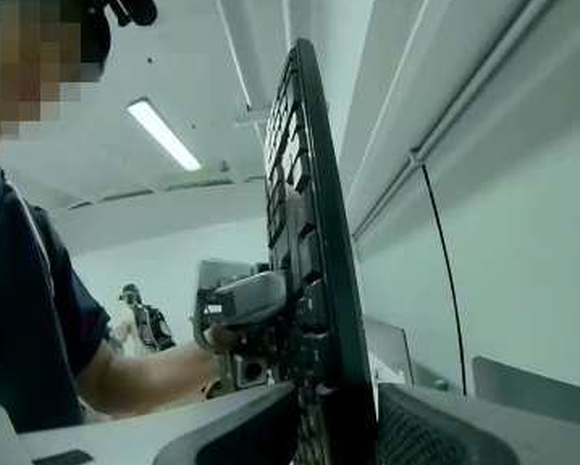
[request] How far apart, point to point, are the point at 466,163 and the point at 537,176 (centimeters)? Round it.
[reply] They're about 31 centimeters apart.
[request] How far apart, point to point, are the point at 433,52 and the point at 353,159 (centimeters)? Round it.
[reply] They're about 81 centimeters apart.
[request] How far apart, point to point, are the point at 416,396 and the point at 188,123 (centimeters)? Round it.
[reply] They're about 246 centimeters apart.
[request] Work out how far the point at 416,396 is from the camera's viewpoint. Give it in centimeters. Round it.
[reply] That's 7 centimeters.
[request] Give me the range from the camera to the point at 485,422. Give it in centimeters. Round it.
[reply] 4 centimeters or so.
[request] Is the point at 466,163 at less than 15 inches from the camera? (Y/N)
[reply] N.
